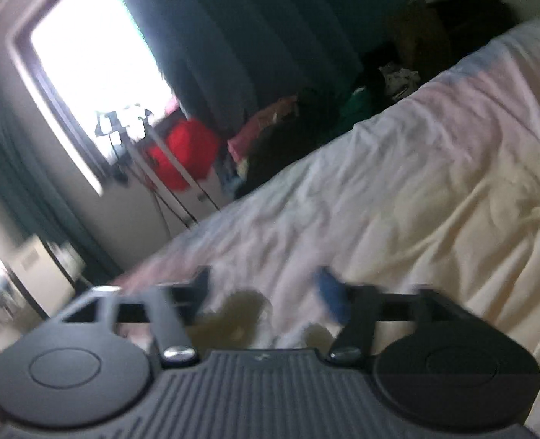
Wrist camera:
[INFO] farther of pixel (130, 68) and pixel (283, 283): pixel (130, 68)
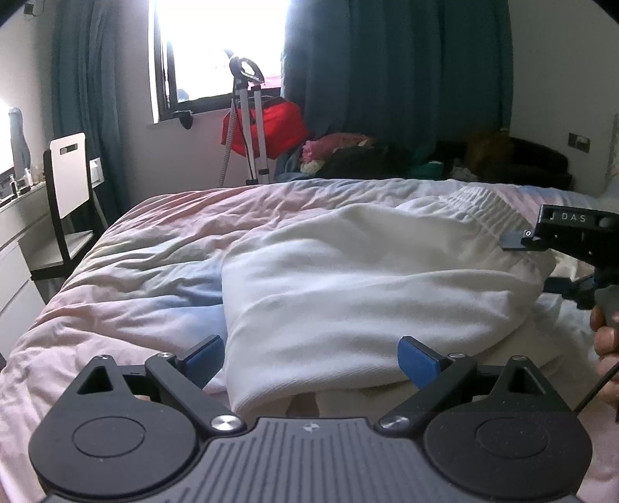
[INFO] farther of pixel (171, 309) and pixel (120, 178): pixel (120, 178)
